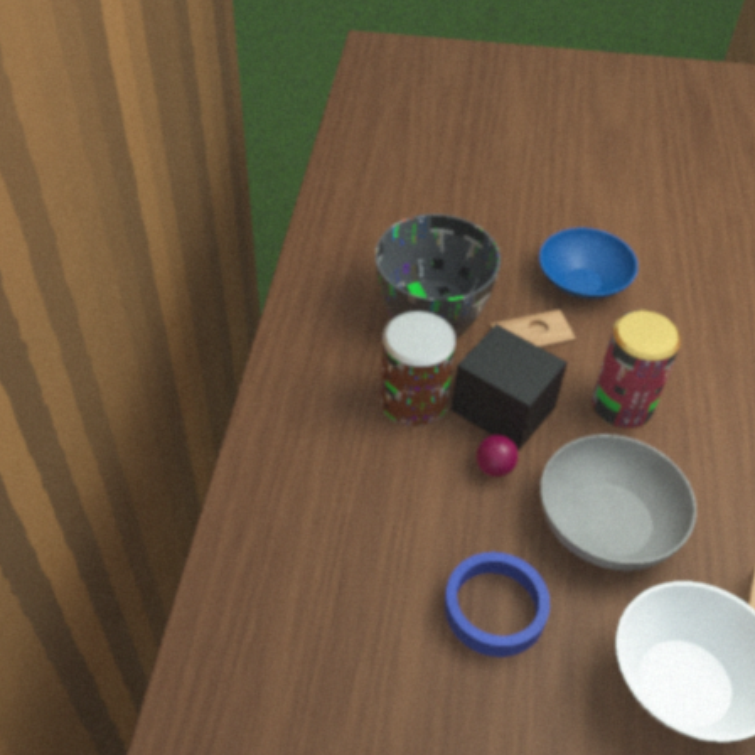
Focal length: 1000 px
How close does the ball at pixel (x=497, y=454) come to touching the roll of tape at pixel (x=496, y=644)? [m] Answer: 0.093 meters.
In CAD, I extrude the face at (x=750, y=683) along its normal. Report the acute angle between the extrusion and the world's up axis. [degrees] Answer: 58°.
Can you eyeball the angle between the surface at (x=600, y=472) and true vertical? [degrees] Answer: 56°.
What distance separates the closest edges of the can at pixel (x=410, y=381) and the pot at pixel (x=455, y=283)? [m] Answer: 0.032 meters.
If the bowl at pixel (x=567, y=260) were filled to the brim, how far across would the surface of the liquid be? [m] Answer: 0.109 meters.
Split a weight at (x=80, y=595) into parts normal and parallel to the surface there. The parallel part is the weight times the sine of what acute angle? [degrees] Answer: 90°.
